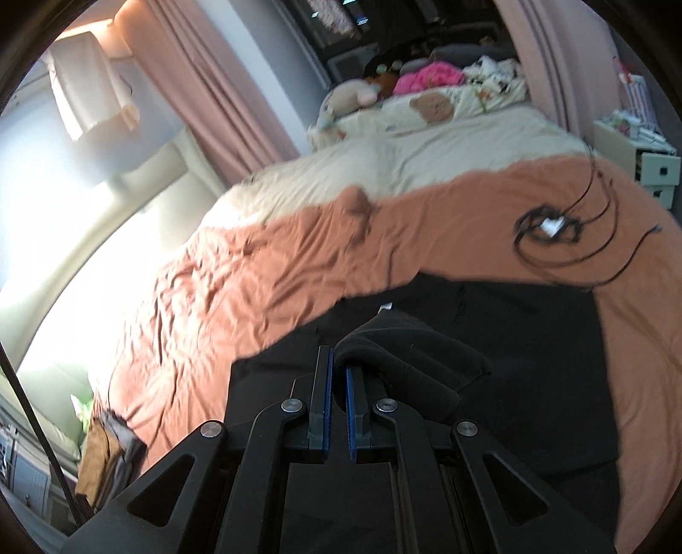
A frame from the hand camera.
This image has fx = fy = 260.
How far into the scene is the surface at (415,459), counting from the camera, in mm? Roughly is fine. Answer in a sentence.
By my estimate, the surface at (415,459) is 51 mm from the camera.

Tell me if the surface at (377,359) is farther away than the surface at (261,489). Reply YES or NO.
YES

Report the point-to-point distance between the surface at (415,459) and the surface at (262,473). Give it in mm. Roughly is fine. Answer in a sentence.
A string stretched from the surface at (415,459) to the surface at (262,473) would measure 35 mm.

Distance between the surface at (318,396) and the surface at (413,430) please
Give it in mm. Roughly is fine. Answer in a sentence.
The estimated distance from the surface at (413,430) to the surface at (318,396) is 33 mm.

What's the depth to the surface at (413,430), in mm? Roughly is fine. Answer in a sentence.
The surface at (413,430) appears at a camera distance of 61 mm.

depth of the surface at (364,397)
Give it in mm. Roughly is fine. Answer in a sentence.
The z-distance from the camera to the surface at (364,397) is 80 mm.

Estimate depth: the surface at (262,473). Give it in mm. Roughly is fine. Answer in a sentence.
From where the picture was taken, the surface at (262,473) is about 47 mm away.

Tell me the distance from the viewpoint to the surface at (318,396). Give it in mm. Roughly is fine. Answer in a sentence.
The distance between the lens and the surface at (318,396) is 81 mm.

